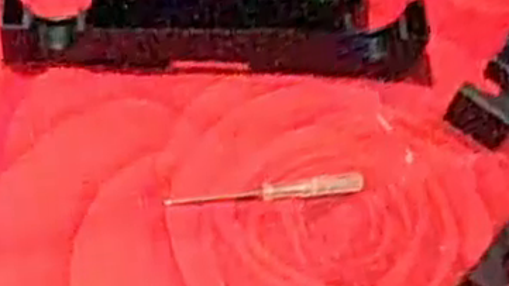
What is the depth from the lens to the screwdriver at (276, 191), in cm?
43.7
